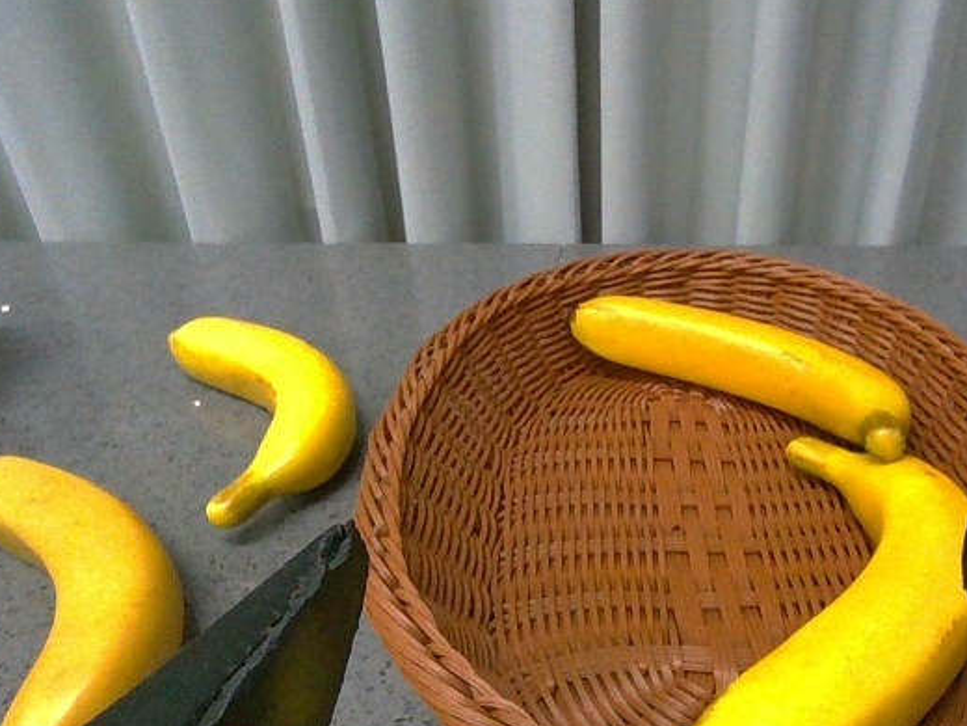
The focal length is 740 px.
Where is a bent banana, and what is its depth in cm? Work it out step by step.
Pixel: (741, 356)
Endpoints: (584, 303), (909, 421)
Size in pixels = sqrt((909 - 584)**2 + (421 - 303)**2) = 346 px
Actual size ~ 17.4 cm
Distance = focal length * actual size / size in pixels = 740 * 17.4 / 346 = 37.2 cm
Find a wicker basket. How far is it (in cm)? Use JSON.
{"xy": [596, 537], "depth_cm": 31.1}
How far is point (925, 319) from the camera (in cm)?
36.0
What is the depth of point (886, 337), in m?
0.374
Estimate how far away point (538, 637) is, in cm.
26.5
